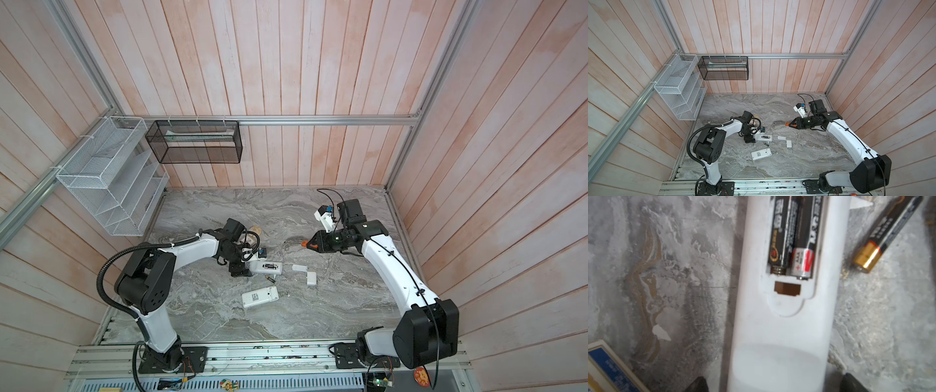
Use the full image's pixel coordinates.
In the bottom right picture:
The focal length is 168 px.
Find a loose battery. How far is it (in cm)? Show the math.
Position in the image: (888, 229)
Edge pixels: (879, 222), (896, 235)
Apparent span = √((896 − 879)² + (235 − 222)²) = 21 px
True span ≈ 1.0 cm
Depth = focal length × true span / apparent span = 168 × 1.0 / 21 = 8.0 cm
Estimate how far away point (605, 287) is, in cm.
10.4
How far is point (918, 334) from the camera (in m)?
0.093
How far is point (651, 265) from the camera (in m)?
0.101
